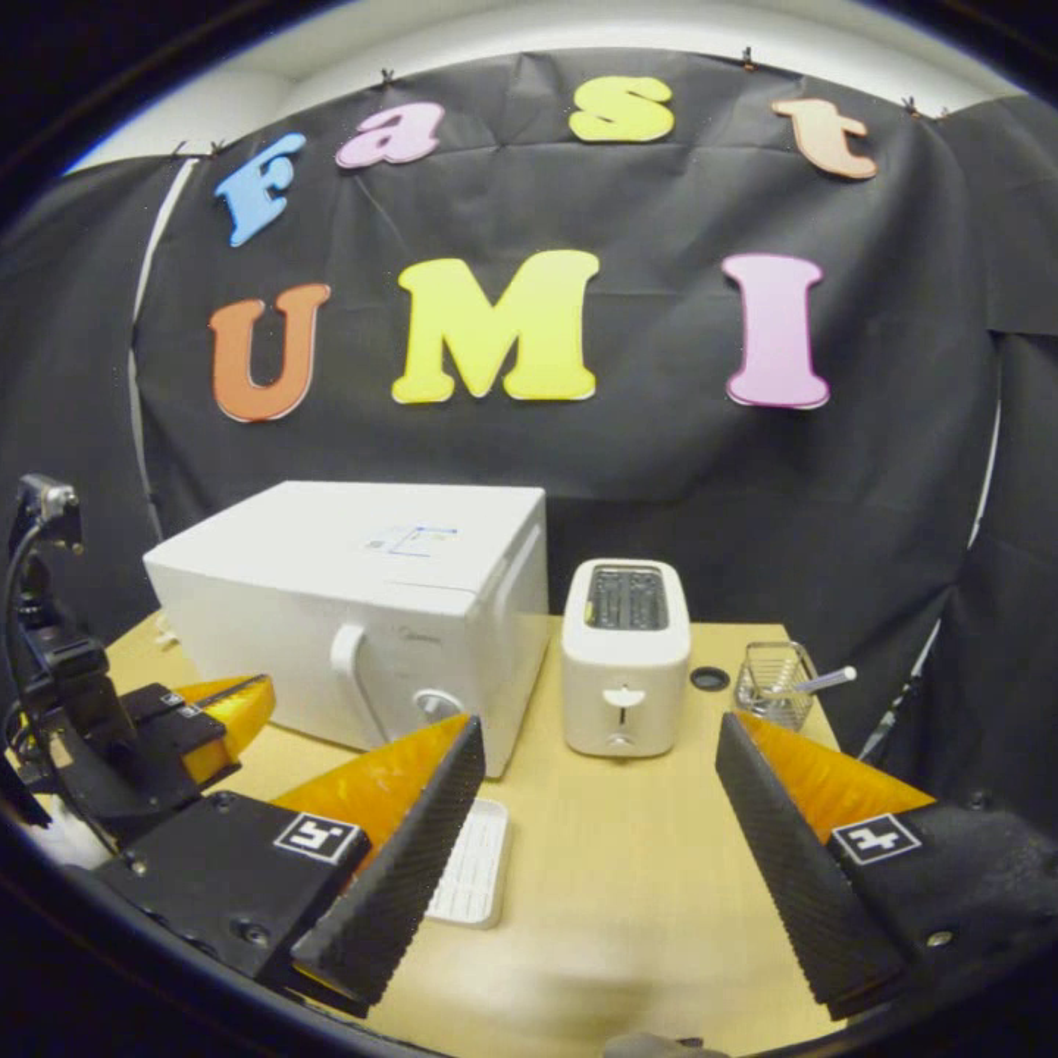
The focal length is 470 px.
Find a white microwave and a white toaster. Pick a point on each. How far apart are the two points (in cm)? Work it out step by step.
White microwave: pixel (356, 589), depth ≈ 32.8 cm
White toaster: pixel (623, 612), depth ≈ 49.0 cm
Gap across the image ≈ 21.9 cm
Depth gap = 49.0 - 32.8 = 16.2 cm
Total distance = sqrt(gap across the image^2 + depth gap^2) = sqrt(21.9^2 + 16.2^2) = 27.2 cm
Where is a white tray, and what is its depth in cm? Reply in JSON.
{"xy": [468, 876], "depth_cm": 28.5}
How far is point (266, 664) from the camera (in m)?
0.37
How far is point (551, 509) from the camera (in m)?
0.80
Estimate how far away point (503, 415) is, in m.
0.77
